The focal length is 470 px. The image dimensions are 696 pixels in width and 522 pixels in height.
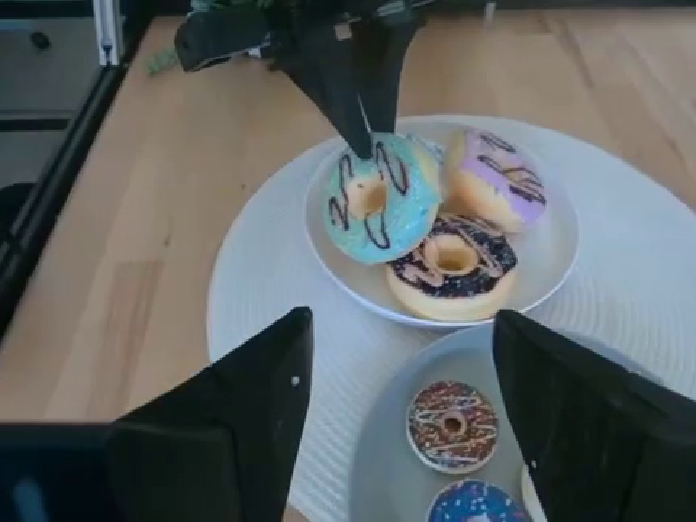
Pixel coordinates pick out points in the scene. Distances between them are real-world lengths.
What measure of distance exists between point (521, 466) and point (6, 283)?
0.346 meters

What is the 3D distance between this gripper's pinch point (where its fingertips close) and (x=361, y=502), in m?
0.162

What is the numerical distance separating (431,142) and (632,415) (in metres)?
0.323

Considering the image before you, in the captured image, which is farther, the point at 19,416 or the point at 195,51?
the point at 19,416

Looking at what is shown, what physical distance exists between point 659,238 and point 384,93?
0.235 m

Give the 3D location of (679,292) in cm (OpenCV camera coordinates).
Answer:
(22.8, 2.1, 31.4)

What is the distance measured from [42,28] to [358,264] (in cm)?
249.9

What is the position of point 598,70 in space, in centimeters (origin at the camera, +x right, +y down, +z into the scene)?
(26.2, -20.0, 47.9)

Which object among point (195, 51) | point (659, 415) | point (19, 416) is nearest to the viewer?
point (659, 415)

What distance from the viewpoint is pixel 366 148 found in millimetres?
283

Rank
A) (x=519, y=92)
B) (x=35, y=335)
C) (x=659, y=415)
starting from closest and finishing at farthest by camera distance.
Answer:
(x=659, y=415), (x=35, y=335), (x=519, y=92)

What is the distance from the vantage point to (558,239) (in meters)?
0.325

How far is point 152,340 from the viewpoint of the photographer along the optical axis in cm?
30.3

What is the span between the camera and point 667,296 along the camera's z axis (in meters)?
0.313

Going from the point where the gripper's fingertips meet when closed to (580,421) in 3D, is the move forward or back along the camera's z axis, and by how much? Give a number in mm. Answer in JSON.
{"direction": "back", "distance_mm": 39}

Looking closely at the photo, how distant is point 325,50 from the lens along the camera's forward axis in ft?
0.800

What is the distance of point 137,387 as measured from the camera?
284 millimetres

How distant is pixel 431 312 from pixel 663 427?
8.69 inches

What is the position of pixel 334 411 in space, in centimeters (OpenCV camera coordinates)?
(-0.8, 8.6, 27.2)

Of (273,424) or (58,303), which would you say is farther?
(58,303)

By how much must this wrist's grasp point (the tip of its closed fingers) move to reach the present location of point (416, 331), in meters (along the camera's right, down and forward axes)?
(0.031, 0.027, 0.191)

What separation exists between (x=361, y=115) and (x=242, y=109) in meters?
0.215

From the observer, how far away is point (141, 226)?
36.0 cm

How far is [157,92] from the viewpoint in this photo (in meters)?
0.468

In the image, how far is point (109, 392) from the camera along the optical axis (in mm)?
283

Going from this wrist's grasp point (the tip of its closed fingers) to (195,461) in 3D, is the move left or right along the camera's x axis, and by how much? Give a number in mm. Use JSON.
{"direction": "left", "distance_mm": 29}
